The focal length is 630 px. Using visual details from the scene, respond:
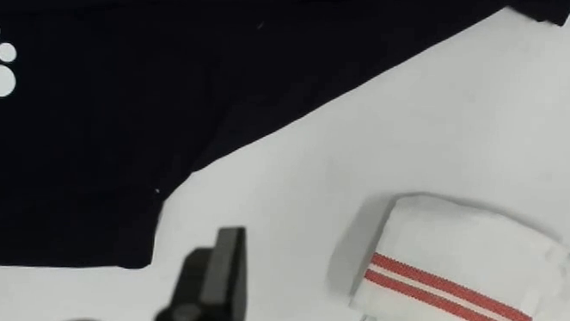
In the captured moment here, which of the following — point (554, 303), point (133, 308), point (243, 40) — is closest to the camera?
point (243, 40)

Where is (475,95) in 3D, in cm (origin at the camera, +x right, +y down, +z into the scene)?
(14.9, -5.0, 49.1)

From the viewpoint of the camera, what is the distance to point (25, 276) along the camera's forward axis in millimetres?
622

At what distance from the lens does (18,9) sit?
0.494 m

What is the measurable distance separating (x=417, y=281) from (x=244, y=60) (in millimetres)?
227

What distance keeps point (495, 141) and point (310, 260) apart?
0.189m

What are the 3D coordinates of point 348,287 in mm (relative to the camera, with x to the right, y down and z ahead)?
(58, 115, 566)

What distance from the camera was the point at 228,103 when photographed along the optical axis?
0.511 metres

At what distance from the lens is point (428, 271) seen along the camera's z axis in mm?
515

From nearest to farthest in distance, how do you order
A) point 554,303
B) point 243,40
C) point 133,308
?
point 243,40, point 554,303, point 133,308

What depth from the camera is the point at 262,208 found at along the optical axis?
1.813 ft

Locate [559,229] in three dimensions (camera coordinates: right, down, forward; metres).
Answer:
(0.229, 0.057, 0.519)

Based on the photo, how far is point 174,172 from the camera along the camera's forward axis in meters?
0.540

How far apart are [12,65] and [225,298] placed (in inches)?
18.24

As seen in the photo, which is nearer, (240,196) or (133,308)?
(240,196)

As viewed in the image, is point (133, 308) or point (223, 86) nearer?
point (223, 86)

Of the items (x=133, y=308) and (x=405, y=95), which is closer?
(x=405, y=95)

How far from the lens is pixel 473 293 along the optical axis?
511 millimetres

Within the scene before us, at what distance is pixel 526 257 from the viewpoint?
516mm

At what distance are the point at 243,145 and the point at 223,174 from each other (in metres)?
0.036

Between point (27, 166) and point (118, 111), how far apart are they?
10.3 centimetres

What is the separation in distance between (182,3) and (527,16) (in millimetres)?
257

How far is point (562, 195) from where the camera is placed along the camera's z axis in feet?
1.669
